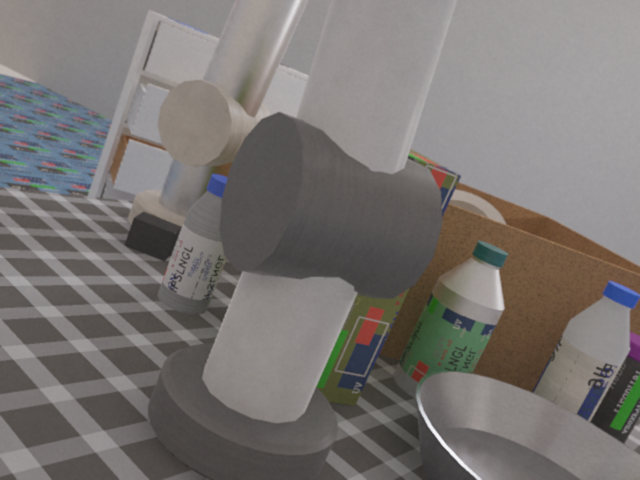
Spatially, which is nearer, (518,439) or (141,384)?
(141,384)

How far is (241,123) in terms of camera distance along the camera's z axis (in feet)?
2.349

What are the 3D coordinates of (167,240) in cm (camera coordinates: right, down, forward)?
(-15.7, 0.1, 69.0)

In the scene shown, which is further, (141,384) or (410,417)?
(410,417)

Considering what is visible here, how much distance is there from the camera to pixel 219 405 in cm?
40.3

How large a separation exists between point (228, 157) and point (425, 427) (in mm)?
378

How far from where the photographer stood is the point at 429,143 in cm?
396.0

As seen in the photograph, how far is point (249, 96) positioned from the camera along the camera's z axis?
72.3 cm

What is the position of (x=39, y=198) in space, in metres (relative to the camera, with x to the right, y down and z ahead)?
(-0.305, -0.045, 0.726)

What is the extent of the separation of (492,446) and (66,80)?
5.006m

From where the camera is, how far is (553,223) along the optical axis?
1.015 meters

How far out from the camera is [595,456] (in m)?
0.591

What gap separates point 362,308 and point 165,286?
0.616ft

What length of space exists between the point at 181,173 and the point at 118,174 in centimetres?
127.0

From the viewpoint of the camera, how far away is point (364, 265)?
1.254ft

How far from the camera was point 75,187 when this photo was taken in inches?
118.23
